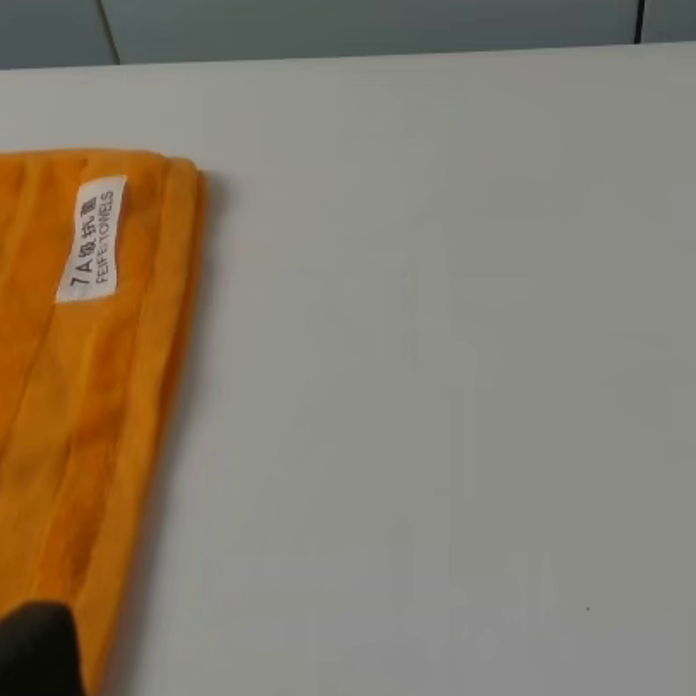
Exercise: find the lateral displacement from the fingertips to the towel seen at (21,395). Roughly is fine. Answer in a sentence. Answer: I'd say 18 centimeters left.
